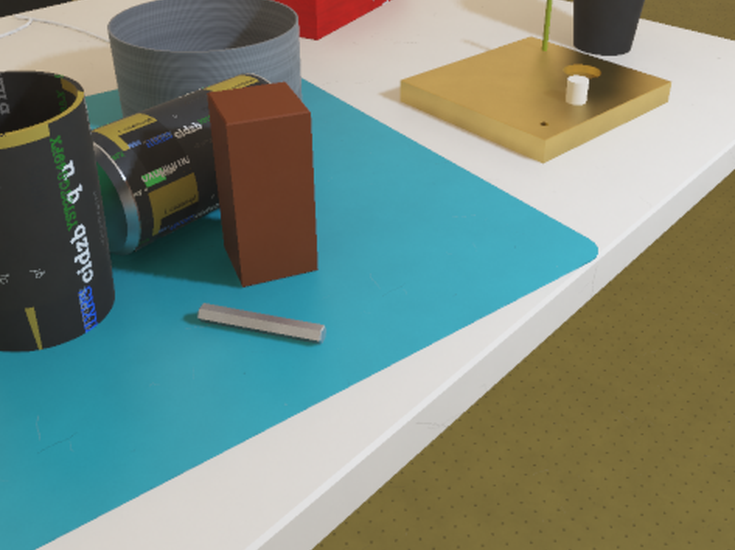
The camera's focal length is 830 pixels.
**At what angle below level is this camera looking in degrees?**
35 deg.

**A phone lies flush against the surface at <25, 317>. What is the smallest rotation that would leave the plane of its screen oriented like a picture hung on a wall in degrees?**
3 deg.

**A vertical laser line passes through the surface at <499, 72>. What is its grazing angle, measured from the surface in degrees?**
90 deg.

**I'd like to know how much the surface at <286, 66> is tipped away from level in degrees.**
90 deg.

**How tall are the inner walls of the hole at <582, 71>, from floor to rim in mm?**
6 mm.

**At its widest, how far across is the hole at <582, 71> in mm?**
29 mm.

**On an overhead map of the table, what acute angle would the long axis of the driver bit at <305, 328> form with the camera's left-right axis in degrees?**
17 deg.

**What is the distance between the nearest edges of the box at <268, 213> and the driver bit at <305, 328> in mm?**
23 mm.

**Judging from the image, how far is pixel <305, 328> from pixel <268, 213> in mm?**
61 mm.

